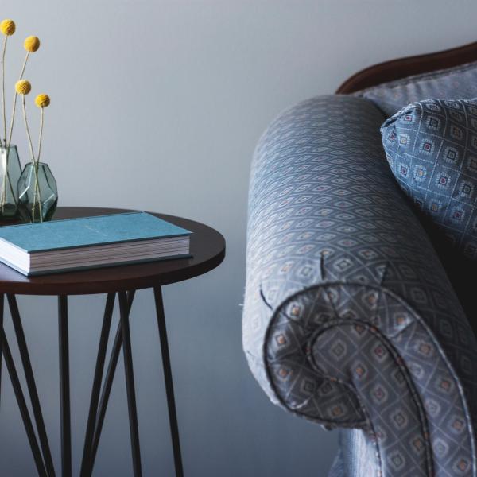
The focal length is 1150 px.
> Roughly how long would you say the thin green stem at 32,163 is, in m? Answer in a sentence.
The span of the thin green stem at 32,163 along its longest direction is 0.19 m.
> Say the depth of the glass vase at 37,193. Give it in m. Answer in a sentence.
The depth of the glass vase at 37,193 is 1.76 m.
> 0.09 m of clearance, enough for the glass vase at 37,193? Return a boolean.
True
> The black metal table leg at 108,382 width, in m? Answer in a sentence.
The black metal table leg at 108,382 measures 0.01 m across.
